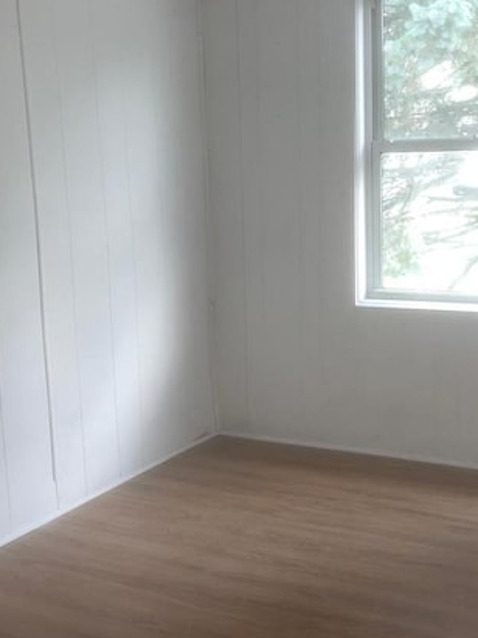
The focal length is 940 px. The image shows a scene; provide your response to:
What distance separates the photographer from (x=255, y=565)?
3464 mm

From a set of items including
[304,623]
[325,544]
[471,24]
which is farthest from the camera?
[471,24]

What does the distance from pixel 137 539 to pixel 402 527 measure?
1.06 m

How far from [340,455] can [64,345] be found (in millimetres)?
1538

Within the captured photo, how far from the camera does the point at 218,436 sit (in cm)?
510

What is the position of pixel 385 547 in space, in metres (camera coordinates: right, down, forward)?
(0.56, 0.87, 3.57)

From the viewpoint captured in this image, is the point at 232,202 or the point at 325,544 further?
the point at 232,202

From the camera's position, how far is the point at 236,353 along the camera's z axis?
503cm

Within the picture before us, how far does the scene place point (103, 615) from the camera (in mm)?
3144

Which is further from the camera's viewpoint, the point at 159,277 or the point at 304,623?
the point at 159,277

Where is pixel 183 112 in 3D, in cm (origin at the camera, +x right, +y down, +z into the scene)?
(-27, -102, 470)

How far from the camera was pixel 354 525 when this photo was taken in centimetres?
380

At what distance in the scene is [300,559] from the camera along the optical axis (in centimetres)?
350

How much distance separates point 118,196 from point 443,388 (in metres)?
1.77

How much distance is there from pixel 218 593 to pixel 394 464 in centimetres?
155

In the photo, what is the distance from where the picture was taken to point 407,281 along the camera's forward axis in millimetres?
4648

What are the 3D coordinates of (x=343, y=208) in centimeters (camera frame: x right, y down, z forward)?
(51, -54, 460)

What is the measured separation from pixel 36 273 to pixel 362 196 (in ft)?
5.45

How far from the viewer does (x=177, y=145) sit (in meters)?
4.67

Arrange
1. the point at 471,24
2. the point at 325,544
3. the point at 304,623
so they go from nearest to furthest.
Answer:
the point at 304,623, the point at 325,544, the point at 471,24

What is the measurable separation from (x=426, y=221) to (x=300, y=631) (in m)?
2.26

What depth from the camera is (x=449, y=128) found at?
4395 millimetres

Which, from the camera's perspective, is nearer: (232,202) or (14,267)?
(14,267)
